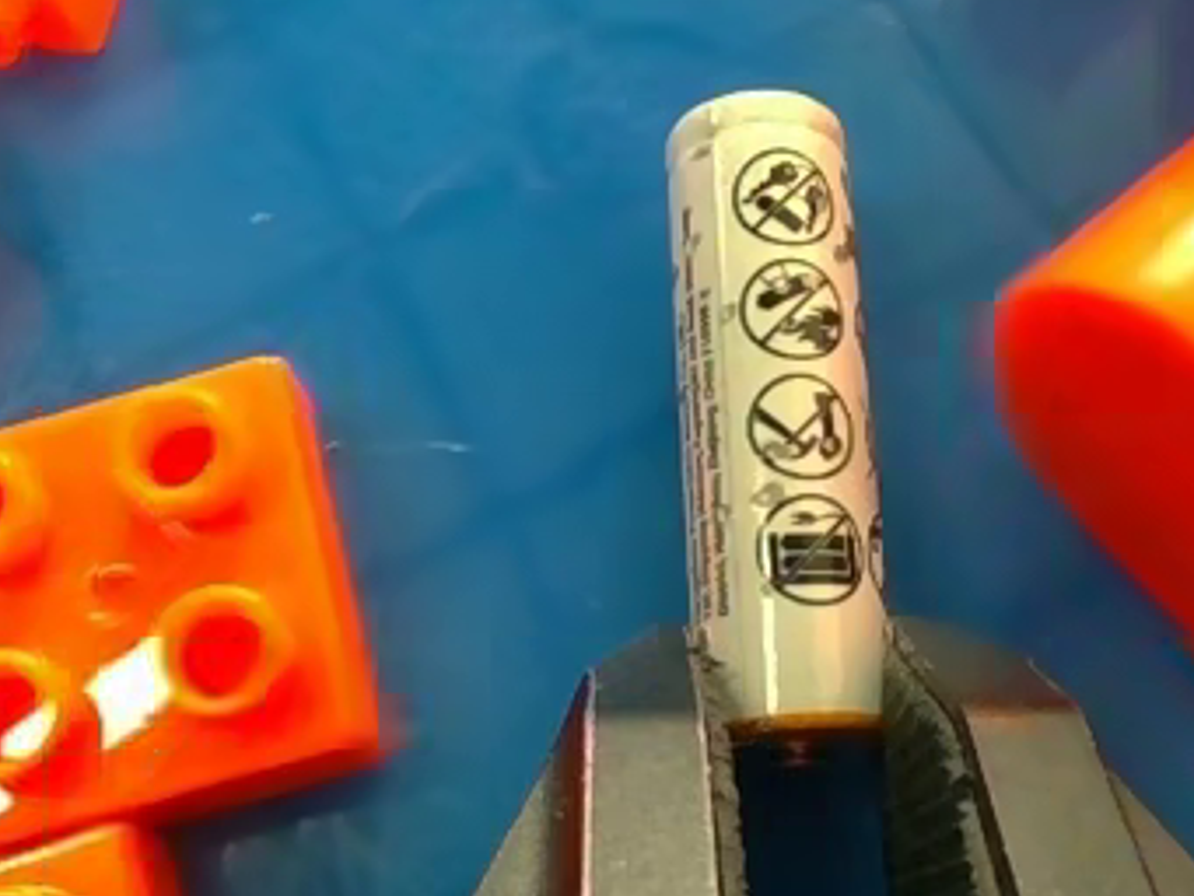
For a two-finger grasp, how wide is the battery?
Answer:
0.5 inches
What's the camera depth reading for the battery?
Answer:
3.9 inches
